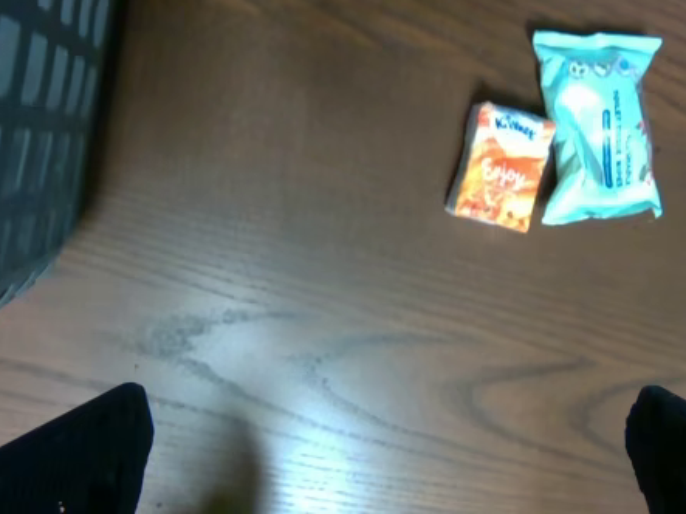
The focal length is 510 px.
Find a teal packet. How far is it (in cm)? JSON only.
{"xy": [593, 65], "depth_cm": 31.0}
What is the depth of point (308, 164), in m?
0.32
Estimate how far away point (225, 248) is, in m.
0.32
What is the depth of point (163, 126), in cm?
30.7
